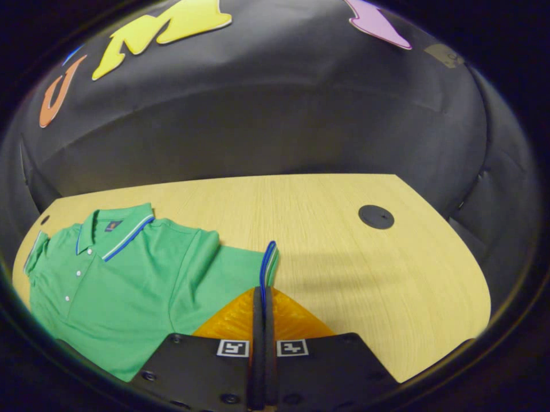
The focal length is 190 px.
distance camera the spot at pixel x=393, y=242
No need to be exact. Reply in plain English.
Its depth is about 18cm.

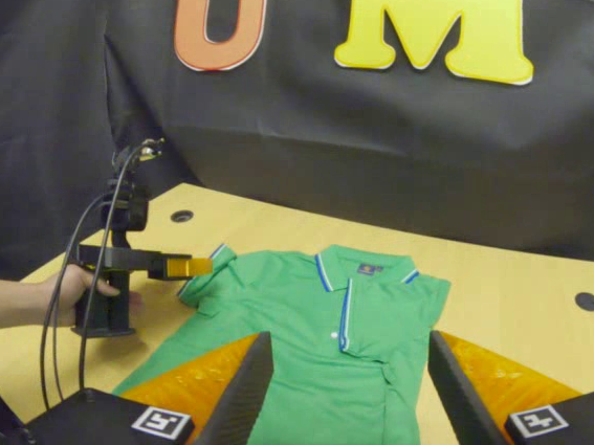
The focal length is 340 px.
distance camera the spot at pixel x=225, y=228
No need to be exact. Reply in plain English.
Its depth is about 68cm.

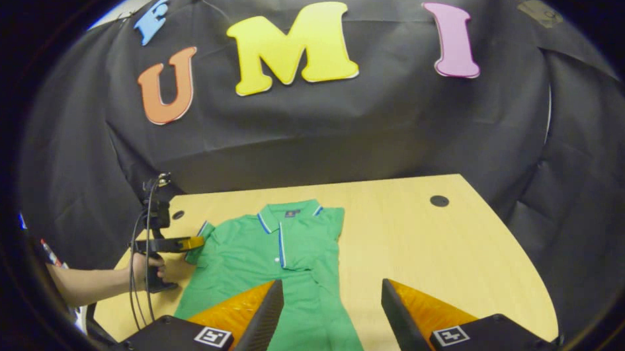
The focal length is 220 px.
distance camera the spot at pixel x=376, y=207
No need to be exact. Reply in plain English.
Its depth is about 53cm.

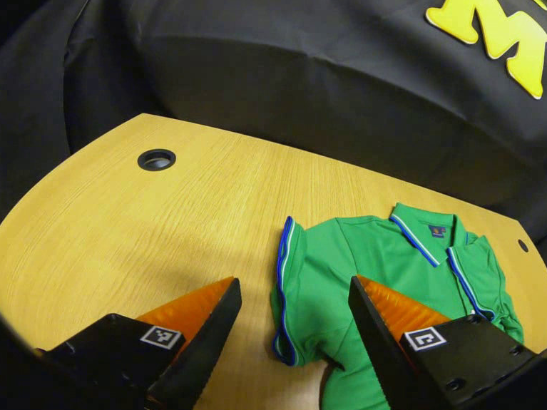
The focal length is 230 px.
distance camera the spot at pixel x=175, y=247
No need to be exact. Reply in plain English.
Its depth is about 18cm.

